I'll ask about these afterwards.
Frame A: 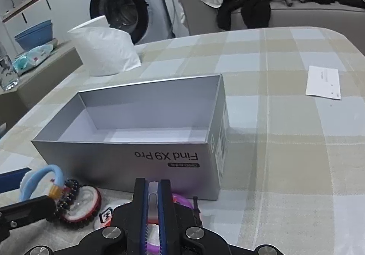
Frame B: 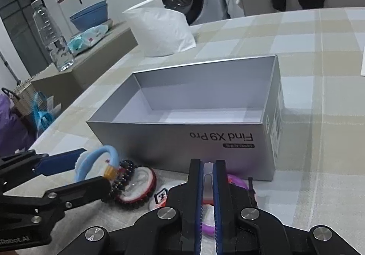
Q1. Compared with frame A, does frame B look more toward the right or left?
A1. Left

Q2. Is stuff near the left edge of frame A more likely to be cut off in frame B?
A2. No

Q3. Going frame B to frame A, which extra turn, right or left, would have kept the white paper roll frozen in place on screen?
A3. Left

